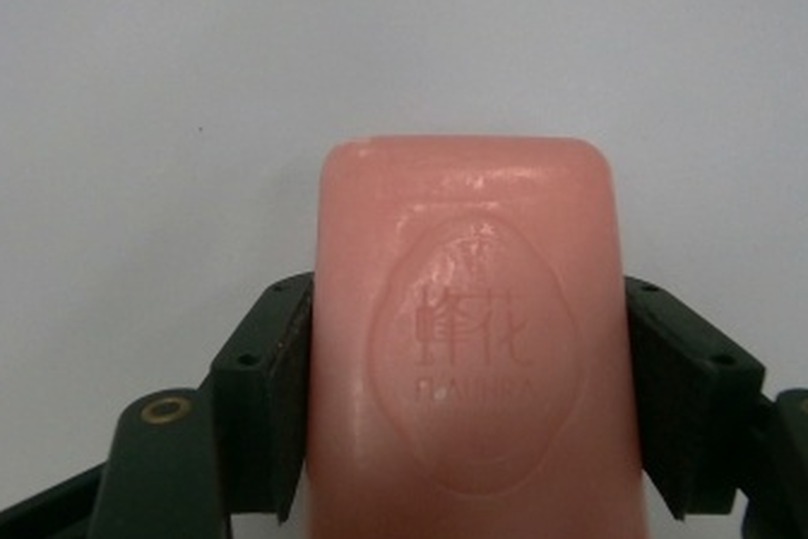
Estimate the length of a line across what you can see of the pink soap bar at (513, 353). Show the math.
Real span ≈ 4.9 cm
Edge pixels: (313, 353), (628, 353)
Span in the image = 628 - 313 = 315 px
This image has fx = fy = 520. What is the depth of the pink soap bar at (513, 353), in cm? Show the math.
Depth = focal length × real span / span in the image = 520 × 4.9 / 315 = 8.1 cm
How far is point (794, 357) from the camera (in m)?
0.107
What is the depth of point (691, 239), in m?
0.114
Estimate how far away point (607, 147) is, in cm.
11.9
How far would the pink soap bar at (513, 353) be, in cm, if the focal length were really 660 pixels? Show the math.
Depth = focal length × real span / span in the image = 660 × 4.9 / 315 = 10.3 cm
